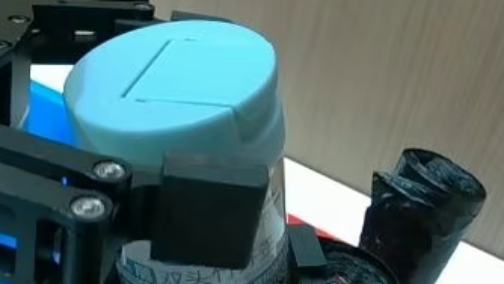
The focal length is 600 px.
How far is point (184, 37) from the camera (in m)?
0.137
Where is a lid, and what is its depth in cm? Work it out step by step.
Pixel: (187, 86)
Endpoints: (65, 97), (276, 91)
Size in pixels = sqrt((276 - 65)**2 + (97 - 91)**2) = 211 px
Actual size ~ 4.2 cm
Distance from the camera = focal length * actual size / size in pixels = 600 * 4.2 / 211 = 11.9 cm
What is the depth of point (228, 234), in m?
0.098
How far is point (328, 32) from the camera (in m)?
0.529
